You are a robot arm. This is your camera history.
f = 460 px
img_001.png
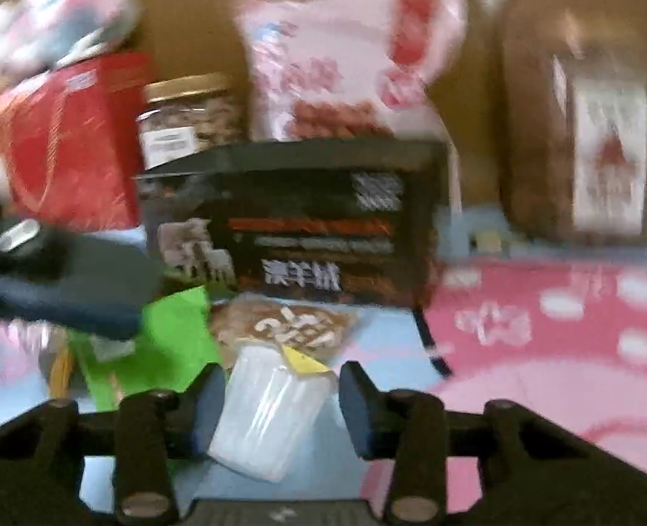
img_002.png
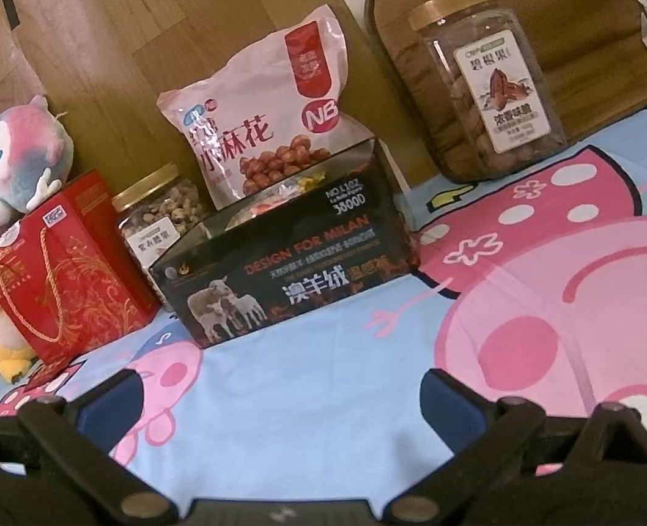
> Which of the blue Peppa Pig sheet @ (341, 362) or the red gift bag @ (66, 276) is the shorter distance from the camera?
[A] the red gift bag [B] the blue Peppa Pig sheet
B
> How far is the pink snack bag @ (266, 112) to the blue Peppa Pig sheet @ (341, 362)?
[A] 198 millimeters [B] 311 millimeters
B
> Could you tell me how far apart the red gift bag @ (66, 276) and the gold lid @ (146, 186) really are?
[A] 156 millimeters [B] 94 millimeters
A
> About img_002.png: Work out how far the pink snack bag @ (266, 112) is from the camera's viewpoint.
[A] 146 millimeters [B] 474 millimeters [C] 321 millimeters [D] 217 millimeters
B
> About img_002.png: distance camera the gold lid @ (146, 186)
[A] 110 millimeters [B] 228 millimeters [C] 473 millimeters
C
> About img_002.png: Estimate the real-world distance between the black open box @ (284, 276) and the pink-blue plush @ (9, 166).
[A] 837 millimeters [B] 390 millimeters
B
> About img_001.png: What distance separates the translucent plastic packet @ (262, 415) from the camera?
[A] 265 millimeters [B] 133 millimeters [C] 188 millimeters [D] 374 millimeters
B
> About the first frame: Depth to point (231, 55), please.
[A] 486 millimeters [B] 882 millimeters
A
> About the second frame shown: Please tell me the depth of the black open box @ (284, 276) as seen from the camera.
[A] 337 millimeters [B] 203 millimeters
A
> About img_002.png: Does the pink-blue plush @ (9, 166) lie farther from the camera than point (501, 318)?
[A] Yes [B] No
A
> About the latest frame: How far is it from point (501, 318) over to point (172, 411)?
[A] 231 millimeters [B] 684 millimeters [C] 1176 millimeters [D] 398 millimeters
A
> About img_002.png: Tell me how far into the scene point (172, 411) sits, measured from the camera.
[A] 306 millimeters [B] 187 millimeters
A
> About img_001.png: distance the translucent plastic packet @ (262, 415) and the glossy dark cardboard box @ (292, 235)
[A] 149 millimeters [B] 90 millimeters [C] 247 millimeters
A
